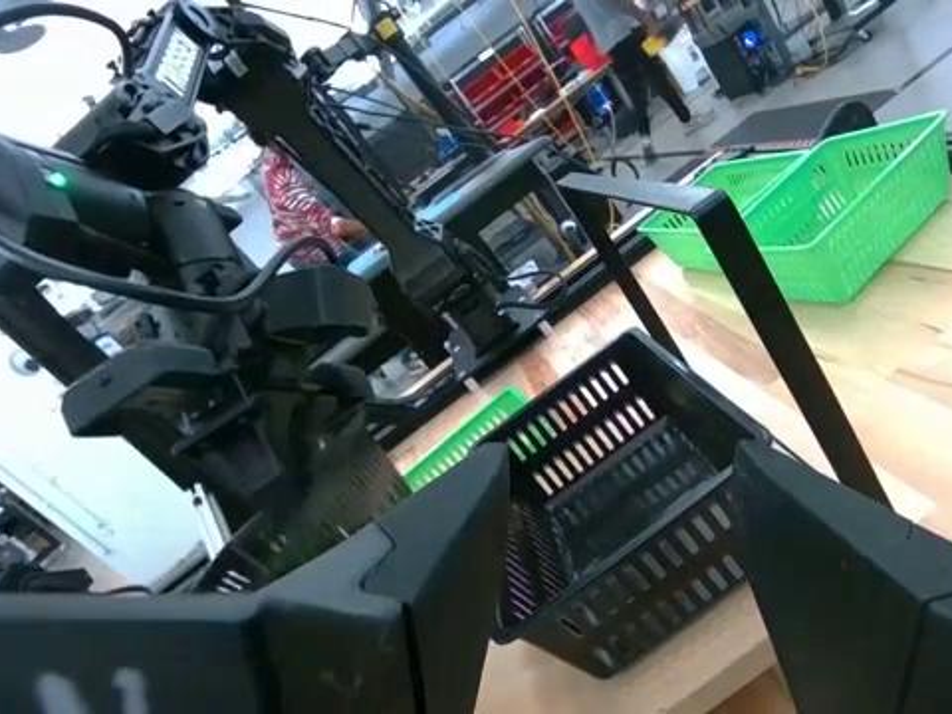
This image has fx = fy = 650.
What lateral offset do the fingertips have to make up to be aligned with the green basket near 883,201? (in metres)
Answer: Right: 0.214 metres.
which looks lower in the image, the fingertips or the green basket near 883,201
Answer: The fingertips.
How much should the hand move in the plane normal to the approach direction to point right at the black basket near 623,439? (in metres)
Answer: Right: 0.028 metres / down: 0.117 metres.
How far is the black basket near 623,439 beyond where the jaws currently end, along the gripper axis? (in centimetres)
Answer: 23.7 centimetres.
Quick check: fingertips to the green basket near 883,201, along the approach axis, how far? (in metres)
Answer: 0.357 metres.
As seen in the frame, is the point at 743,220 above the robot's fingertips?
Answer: Yes.
